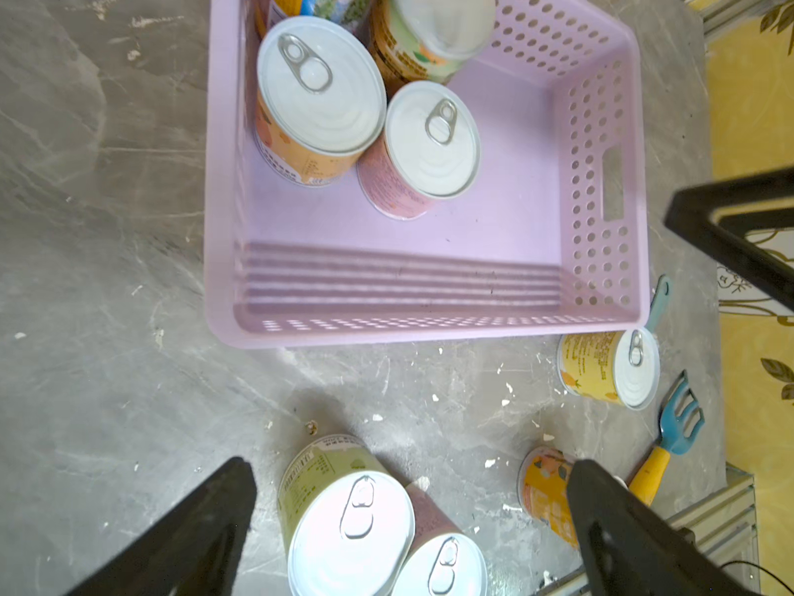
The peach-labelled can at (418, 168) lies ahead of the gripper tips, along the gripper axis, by 171 mm.
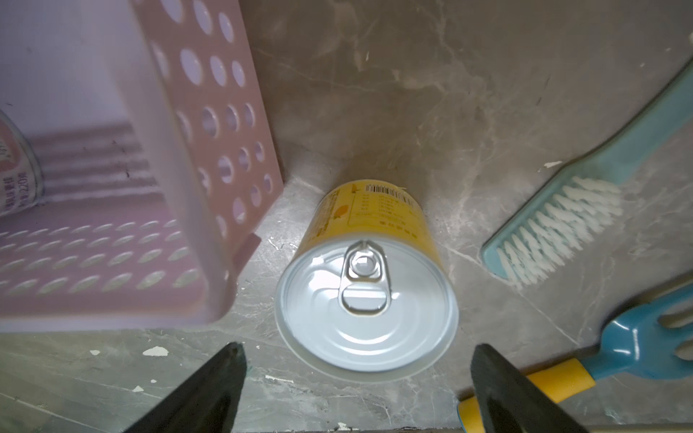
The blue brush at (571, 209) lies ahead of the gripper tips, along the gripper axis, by 55 mm.
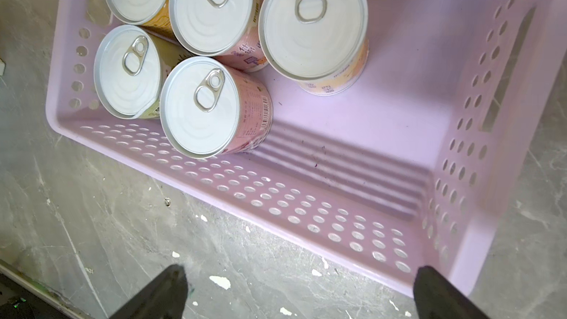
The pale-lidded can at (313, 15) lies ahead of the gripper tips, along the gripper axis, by 122 mm.
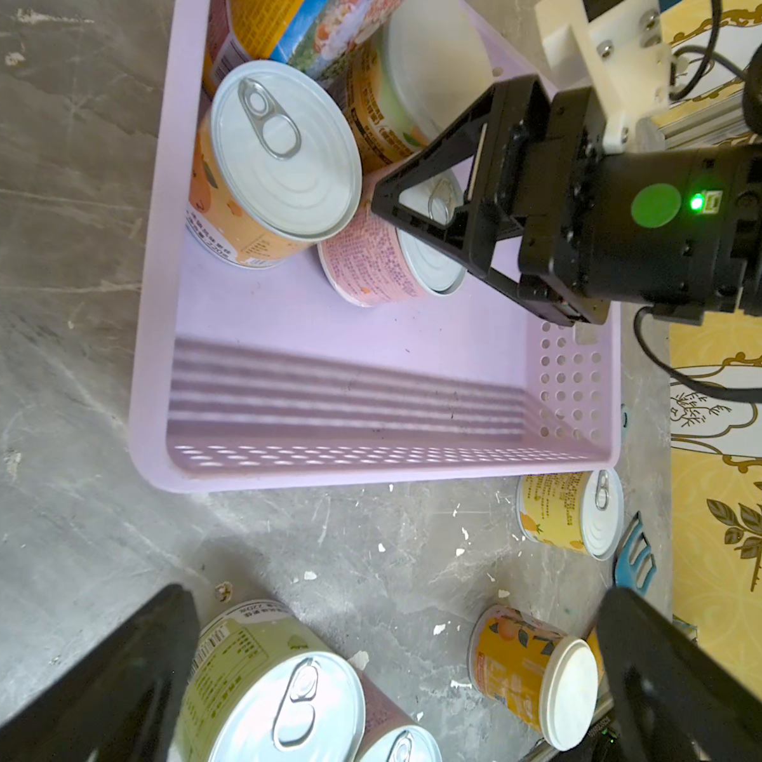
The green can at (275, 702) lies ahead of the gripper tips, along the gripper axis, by 40 mm.
